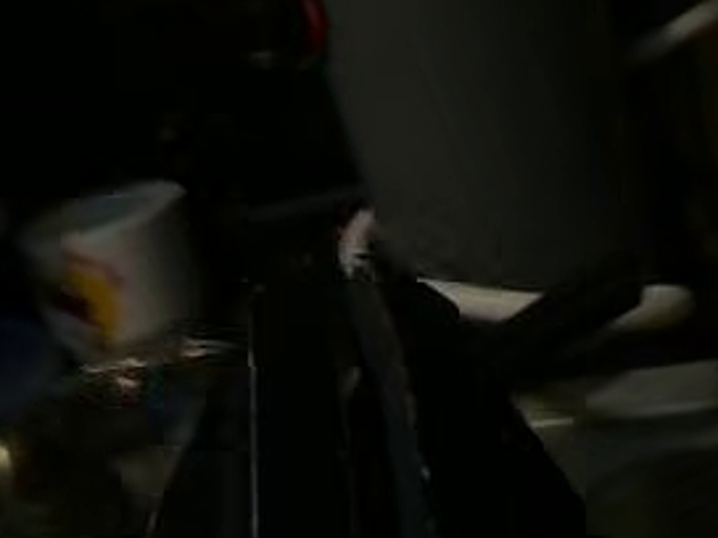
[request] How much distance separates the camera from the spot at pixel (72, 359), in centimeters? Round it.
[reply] 53 centimeters or so.
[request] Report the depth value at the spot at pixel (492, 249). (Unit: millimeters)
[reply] Its depth is about 426 millimeters.
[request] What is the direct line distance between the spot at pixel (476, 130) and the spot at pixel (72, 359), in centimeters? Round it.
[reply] 24 centimeters
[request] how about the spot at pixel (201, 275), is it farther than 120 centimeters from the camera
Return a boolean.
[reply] False
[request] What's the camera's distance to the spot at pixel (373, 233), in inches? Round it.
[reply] The spot at pixel (373, 233) sits about 18 inches away.
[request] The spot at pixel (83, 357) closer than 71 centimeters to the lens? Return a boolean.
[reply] True
